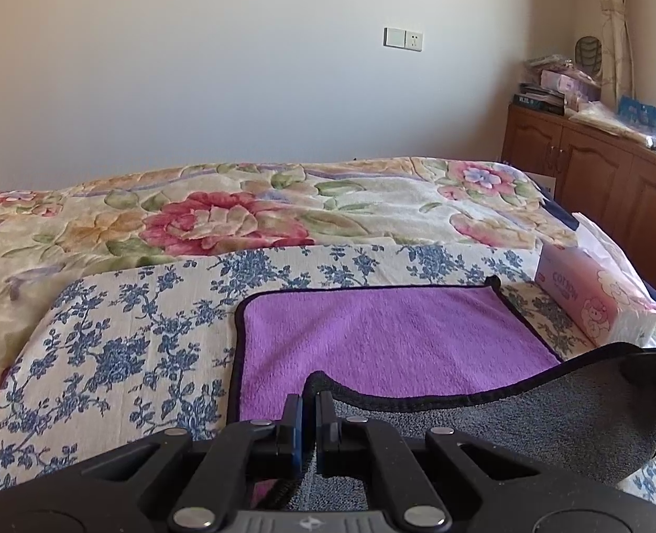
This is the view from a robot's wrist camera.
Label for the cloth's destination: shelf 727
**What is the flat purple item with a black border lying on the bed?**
It is a cloth that looks like a small towel.

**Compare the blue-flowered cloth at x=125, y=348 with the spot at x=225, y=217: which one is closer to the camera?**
blue-flowered cloth

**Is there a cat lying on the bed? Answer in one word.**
No

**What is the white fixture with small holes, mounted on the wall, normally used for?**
Plugging in electrical devices

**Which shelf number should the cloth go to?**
Shelf 727

